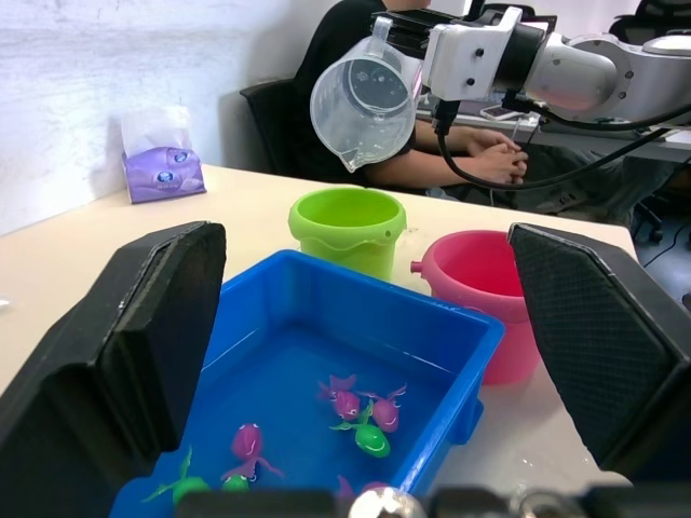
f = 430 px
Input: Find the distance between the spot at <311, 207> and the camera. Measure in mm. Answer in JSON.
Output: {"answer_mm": 432}
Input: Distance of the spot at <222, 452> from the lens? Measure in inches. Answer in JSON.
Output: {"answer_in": 10.0}
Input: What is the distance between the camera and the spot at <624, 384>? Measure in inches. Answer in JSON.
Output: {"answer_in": 2.4}
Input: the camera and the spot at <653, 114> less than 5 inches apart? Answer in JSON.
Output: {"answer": false}
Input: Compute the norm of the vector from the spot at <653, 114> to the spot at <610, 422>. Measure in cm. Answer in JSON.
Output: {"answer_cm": 31.2}
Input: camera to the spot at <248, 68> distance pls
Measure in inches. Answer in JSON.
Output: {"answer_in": 35.4}
